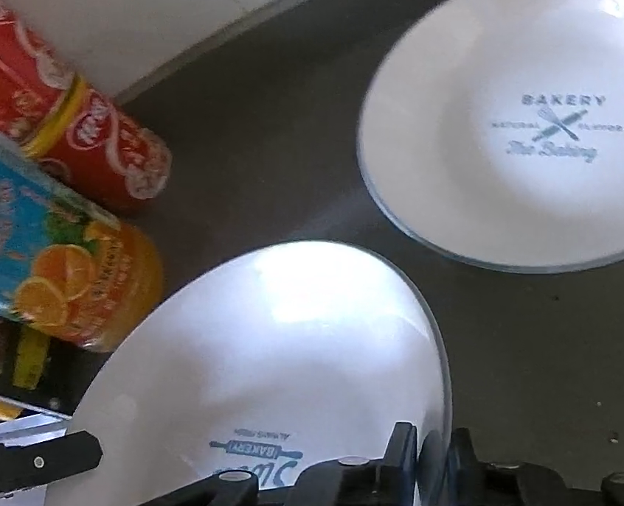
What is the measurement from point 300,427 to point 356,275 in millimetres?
58

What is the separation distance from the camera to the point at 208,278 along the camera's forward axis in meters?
0.22

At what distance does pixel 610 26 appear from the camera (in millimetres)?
225

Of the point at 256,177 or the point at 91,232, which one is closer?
the point at 91,232

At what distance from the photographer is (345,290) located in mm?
187

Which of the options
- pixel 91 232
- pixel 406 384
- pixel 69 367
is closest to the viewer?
pixel 406 384

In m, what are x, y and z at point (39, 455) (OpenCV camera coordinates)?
(-0.112, 0.075, 0.186)

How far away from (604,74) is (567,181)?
6.4cm

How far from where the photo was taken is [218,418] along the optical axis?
20.6 cm

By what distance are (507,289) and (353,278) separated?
0.07 meters

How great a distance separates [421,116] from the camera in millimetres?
261

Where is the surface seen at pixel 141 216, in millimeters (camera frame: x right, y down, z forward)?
(-126, -27, 389)

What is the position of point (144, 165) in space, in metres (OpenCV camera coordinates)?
(-0.121, -0.063, 0.375)

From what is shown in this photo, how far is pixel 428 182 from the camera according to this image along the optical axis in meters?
0.24

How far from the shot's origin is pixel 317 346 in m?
0.20

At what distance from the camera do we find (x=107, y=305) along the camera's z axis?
0.31 metres

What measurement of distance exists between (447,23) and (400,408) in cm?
20.2

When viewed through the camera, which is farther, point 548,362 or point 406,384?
point 548,362

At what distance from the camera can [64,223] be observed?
28.1 cm

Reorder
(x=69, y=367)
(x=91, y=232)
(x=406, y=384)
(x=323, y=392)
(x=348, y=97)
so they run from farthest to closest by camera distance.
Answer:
1. (x=69, y=367)
2. (x=348, y=97)
3. (x=91, y=232)
4. (x=323, y=392)
5. (x=406, y=384)

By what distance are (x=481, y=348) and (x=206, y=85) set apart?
267 mm

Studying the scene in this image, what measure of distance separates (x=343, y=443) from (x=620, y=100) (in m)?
0.19

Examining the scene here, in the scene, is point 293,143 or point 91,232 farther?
point 293,143
